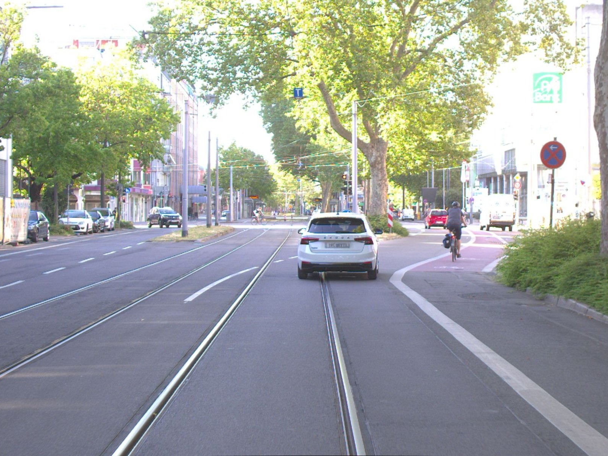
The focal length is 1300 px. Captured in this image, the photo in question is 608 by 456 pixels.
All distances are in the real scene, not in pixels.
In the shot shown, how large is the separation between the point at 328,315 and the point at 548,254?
295 inches

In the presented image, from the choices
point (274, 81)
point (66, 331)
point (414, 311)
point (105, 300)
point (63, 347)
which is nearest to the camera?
point (63, 347)

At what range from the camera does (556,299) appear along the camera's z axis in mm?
22116

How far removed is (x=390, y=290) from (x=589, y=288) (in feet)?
15.5

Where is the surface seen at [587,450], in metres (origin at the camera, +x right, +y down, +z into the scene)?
(1.78, 1.39, 8.17)

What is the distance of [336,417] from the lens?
9493 mm

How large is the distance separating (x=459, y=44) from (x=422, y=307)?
59.9m

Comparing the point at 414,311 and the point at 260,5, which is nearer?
the point at 414,311

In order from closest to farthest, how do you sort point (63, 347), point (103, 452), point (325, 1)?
point (103, 452) → point (63, 347) → point (325, 1)

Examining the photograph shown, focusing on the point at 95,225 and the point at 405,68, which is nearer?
the point at 405,68

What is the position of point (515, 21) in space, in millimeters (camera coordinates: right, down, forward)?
(10570, -10228, 64849)

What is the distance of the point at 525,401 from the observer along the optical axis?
10303 millimetres

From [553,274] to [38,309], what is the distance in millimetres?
8706

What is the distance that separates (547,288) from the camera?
906 inches

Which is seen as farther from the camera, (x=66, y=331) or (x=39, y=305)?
(x=39, y=305)

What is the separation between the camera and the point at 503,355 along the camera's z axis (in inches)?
535

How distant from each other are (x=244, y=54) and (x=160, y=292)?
150ft

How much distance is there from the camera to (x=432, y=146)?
79502 mm

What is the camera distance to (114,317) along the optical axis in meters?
17.8

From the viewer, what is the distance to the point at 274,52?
69.0 metres

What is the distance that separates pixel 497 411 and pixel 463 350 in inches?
161

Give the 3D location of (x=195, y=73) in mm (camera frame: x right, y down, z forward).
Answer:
(-5607, -7949, 67673)

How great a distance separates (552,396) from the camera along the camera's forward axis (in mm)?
10547
